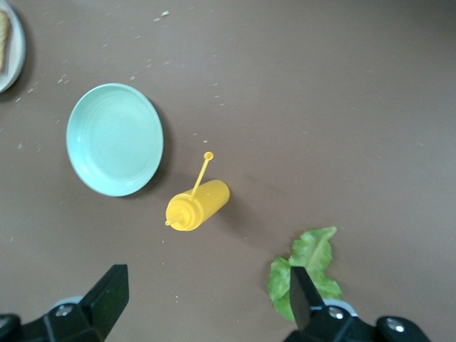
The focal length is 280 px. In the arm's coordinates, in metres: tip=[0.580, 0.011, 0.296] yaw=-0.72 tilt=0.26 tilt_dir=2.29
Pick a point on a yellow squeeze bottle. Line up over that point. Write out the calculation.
Yellow squeeze bottle: at (194, 206)
Spot straight below the gripper: (268, 194)
Gap right in the picture ≈ -0.072 m
Gap up in the picture ≈ 0.006 m, after correcting for the viewing angle (in raw pixels, the point is below the landing spot)
Picture right, in the arm's axes = (cos(yaw), sin(yaw)) = (cos(-0.72), sin(-0.72)) = (0.752, -0.659)
Picture up, in the arm's axes = (-sin(yaw), cos(yaw)) = (0.659, 0.752)
Move = gap right × picture right + gap up × picture up = -0.072 × (0.752, -0.659) + 0.006 × (0.659, 0.752) = (-0.050, 0.052) m
Target = tip + move = (0.580, 0.011) + (-0.050, 0.052) = (0.530, 0.063) m
Length of the move = √((-0.050)² + 0.052²) = 0.072 m
Lined up before the move (within 0.02 m)? 0.072 ≥ 0.02, so no
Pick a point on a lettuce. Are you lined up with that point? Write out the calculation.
Lettuce: at (311, 253)
Spot straight below the gripper: (268, 194)
Gap right in the picture ≈ 0.068 m
Gap up in the picture ≈ -0.090 m
Picture right, in the arm's axes = (cos(yaw), sin(yaw)) = (cos(-0.72), sin(-0.72)) = (0.752, -0.659)
Picture up, in the arm's axes = (-sin(yaw), cos(yaw)) = (0.659, 0.752)
Move = gap right × picture right + gap up × picture up = 0.068 × (0.752, -0.659) + (-0.090) × (0.659, 0.752) = (-0.008, -0.112) m
Target = tip + move = (0.580, 0.011) + (-0.008, -0.112) = (0.572, -0.101) m
Length of the move = √((-0.008)² + (-0.112)²) = 0.112 m
Lined up (within 0.02 m)? 0.112 ≥ 0.02, so no
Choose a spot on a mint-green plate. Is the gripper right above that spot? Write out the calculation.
Mint-green plate: at (115, 132)
Spot straight below the gripper: (268, 194)
Gap right in the picture ≈ -0.281 m
Gap up in the picture ≈ 0.108 m
Picture right, in the arm's axes = (cos(yaw), sin(yaw)) = (cos(-0.72), sin(-0.72)) = (0.752, -0.659)
Picture up, in the arm's axes = (-sin(yaw), cos(yaw)) = (0.659, 0.752)
Move = gap right × picture right + gap up × picture up = -0.281 × (0.752, -0.659) + 0.108 × (0.659, 0.752) = (-0.140, 0.266) m
Target = tip + move = (0.580, 0.011) + (-0.140, 0.266) = (0.440, 0.277) m
Length of the move = √((-0.140)² + 0.266²) = 0.301 m
Lined up (within 0.02 m)? 0.301 ≥ 0.02, so no
